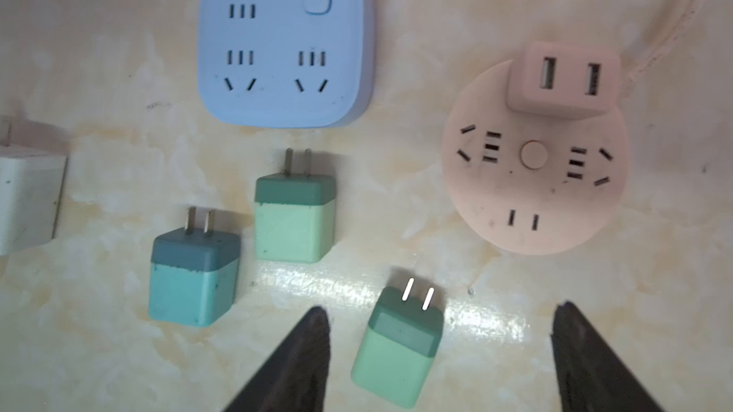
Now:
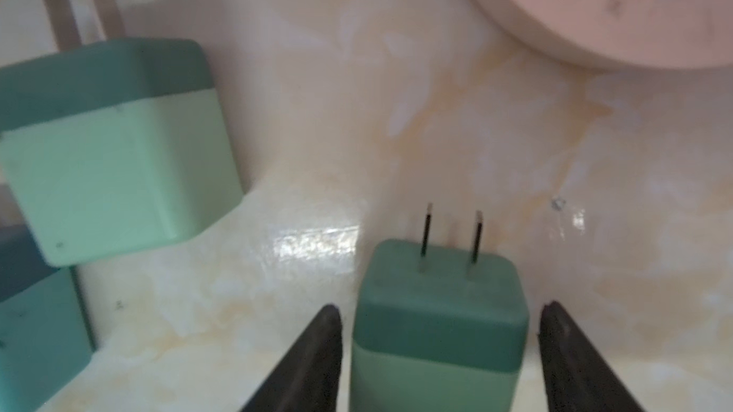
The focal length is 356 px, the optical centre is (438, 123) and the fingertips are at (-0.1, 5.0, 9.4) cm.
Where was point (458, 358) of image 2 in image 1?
[409, 346]
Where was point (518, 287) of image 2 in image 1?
[441, 323]
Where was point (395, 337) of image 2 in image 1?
[385, 328]
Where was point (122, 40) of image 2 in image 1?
[312, 177]
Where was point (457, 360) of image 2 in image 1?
[408, 346]
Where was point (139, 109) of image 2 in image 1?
[315, 208]
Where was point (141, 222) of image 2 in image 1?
[301, 251]
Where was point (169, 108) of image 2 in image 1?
[323, 209]
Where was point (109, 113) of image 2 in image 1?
[305, 207]
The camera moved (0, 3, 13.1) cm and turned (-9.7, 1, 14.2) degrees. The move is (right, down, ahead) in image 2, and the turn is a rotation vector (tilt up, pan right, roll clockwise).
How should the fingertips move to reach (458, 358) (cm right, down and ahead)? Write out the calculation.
Same point in image 1: (409, 346)
Lens distortion: small, but non-square pixels can throw off triangulation
Depth ~ 8.1 cm
Right of the camera ~ 0.5 cm
Down from the camera ~ 5.0 cm
Offset = (right, down, depth) - fingertips = (0.5, 5.0, 8.1) - (-0.1, 5.0, 9.4) = (0.6, 0.0, -1.3) cm
Would the fingertips close on that exact spot? yes
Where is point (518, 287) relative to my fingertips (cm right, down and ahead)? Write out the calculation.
Same point in image 1: (441, 323)
Lens distortion: small, but non-square pixels can throw off triangulation
Depth ~ 9.2 cm
Right of the camera ~ 2.1 cm
Down from the camera ~ 4.0 cm
Offset = (right, down, depth) - fingertips = (2.1, 4.0, 9.2) - (-0.1, 5.0, 9.4) = (2.2, -1.0, -0.2) cm
Would the fingertips close on that exact spot? maybe
